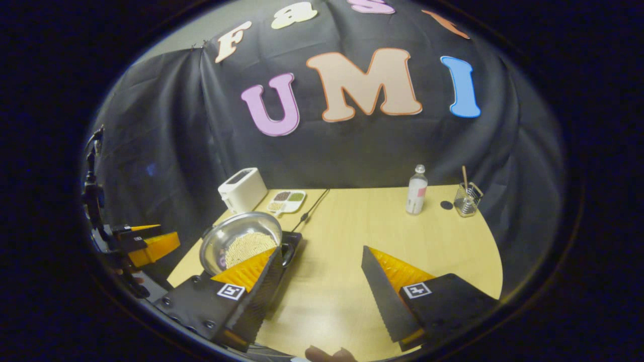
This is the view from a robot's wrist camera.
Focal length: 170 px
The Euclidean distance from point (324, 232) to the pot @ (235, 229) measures 30cm.
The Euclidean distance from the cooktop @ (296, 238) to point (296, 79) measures 62cm.
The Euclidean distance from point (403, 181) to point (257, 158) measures 69cm.
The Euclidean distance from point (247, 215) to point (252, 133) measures 43cm.
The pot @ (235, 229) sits 44cm from the camera.
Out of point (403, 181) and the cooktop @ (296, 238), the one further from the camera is point (403, 181).
